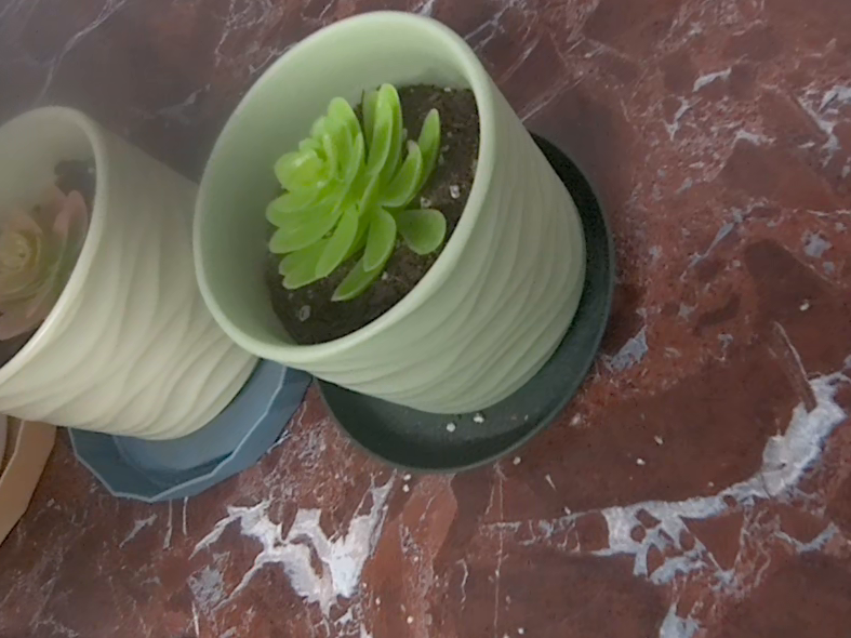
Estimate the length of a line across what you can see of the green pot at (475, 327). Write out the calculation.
Physical size: about 12.5 cm
Edges: (267, 69), (491, 404)
Size in the image = sqrt((491 - 267)^2 + (404 - 69)^2) = 403 px
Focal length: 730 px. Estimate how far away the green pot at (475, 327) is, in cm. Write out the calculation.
Distance = focal length * physical size / size in the image = 730 * 12.5 / 403 = 22.6 cm
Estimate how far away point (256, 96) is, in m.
0.234
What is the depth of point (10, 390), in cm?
23.8
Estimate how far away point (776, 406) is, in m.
0.234
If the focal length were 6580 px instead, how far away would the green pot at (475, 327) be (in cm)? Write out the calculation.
Distance = focal length * physical size / size in the image = 6580 * 12.5 / 403 = 204.1 cm
